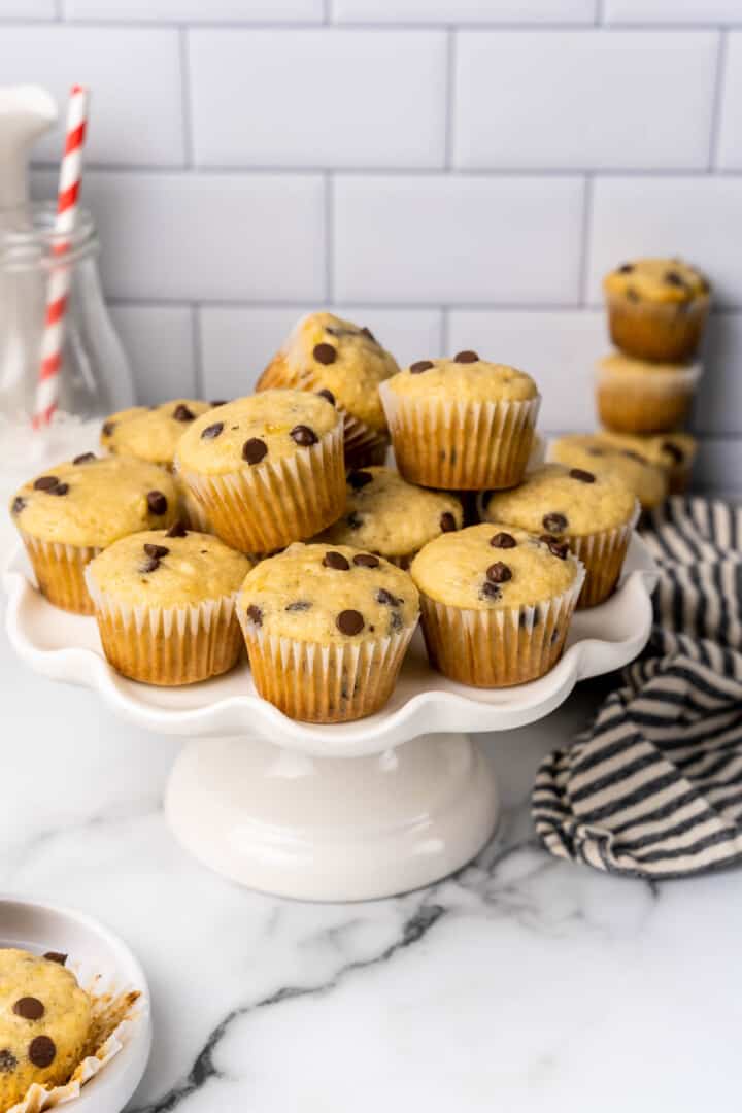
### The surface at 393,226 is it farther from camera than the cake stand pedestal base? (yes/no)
yes

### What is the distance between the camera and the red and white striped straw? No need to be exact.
approximately 985 millimetres

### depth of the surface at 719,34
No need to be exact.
approximately 1033 millimetres

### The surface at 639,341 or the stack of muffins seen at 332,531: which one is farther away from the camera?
the surface at 639,341

